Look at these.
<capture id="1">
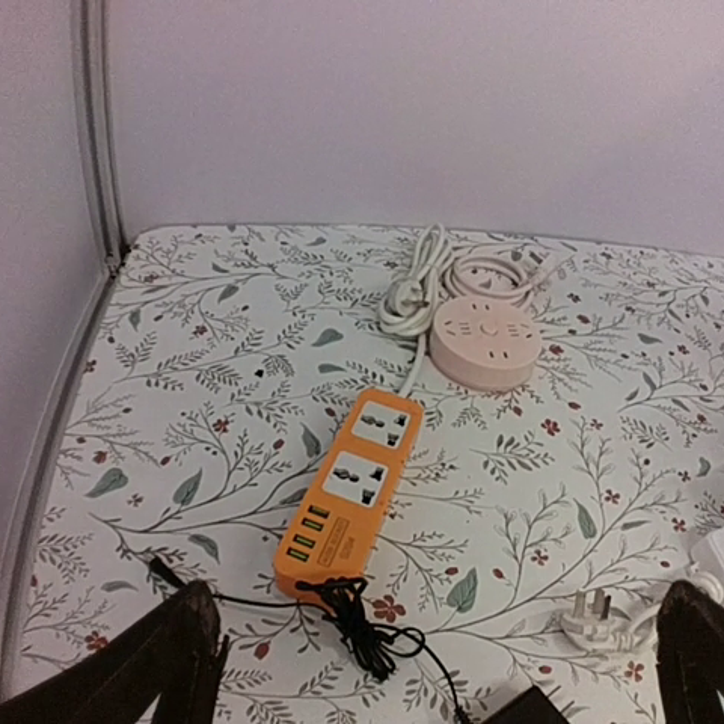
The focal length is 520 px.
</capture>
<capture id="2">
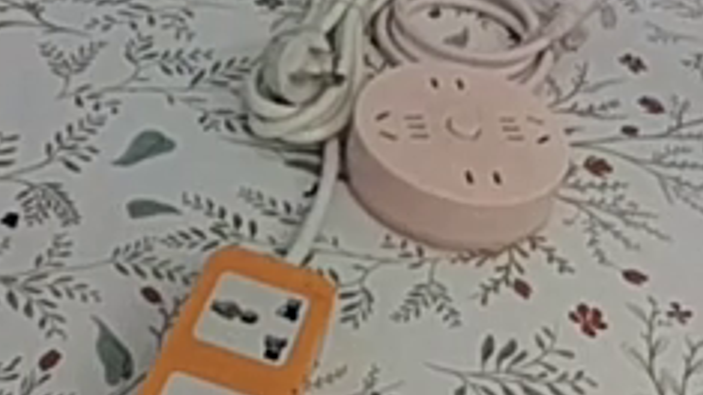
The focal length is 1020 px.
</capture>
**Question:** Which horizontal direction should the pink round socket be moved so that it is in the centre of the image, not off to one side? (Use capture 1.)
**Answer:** left

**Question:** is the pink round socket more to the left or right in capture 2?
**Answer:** right

